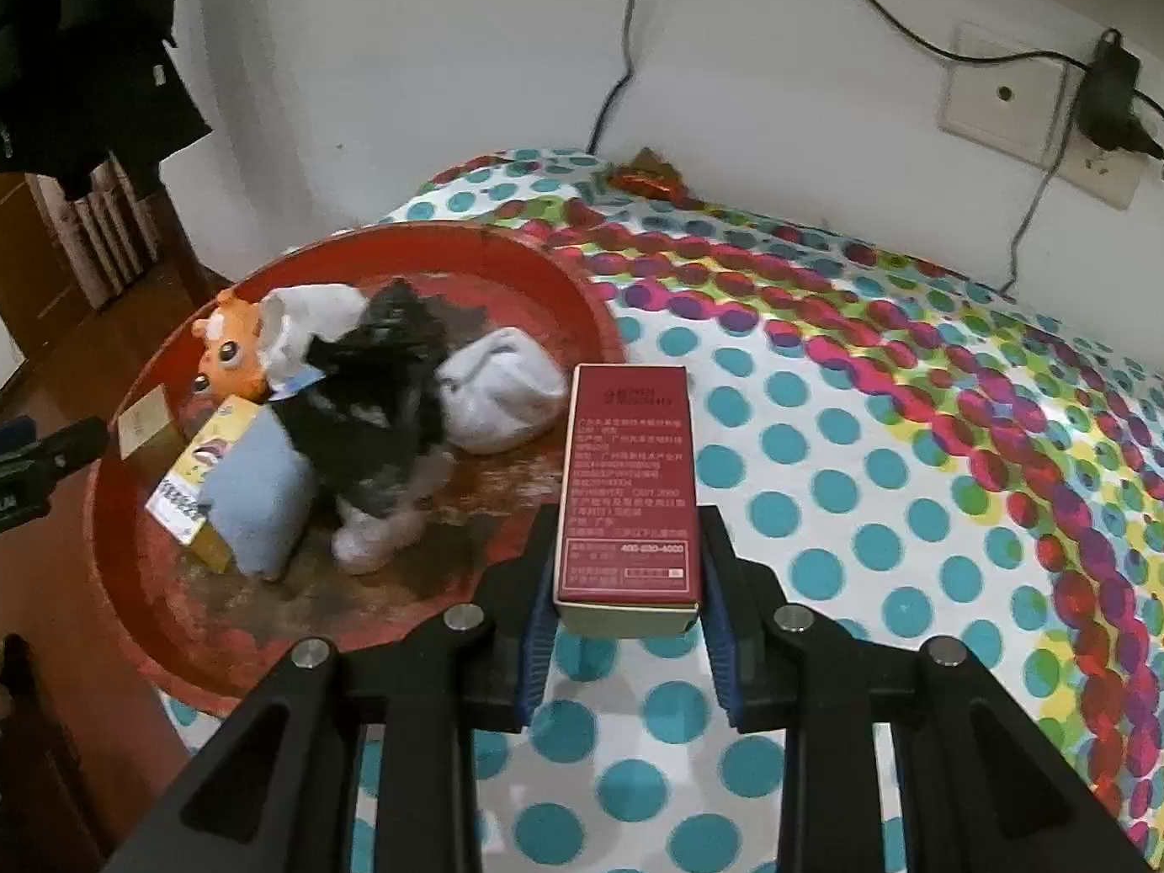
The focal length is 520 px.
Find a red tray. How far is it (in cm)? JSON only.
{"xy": [215, 608], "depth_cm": 16.8}
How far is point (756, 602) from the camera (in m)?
0.08
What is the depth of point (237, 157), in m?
0.79
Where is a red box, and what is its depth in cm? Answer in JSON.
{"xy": [628, 481], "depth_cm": 10.5}
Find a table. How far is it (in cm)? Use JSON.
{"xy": [889, 473], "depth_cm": 22.7}
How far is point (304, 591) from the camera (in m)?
0.18
